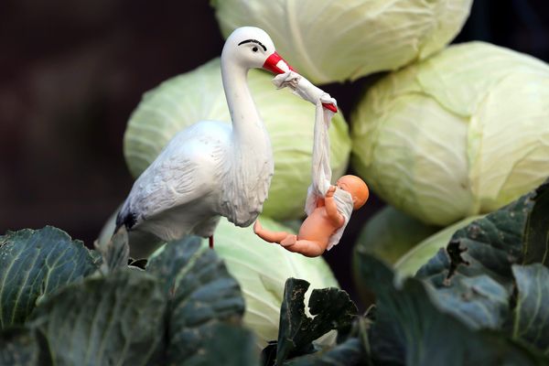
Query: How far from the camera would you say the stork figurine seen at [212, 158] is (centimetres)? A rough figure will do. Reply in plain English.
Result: Close to 98 cm.
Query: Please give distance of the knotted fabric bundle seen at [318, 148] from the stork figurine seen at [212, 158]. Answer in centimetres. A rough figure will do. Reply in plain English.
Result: About 9 cm.
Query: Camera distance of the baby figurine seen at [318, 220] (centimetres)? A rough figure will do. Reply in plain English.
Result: The camera is 94 cm from the baby figurine seen at [318, 220].
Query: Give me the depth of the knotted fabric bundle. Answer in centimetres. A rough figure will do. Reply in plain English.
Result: 94 cm or so.
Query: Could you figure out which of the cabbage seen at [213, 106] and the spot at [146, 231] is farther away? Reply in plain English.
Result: It would be the cabbage seen at [213, 106].
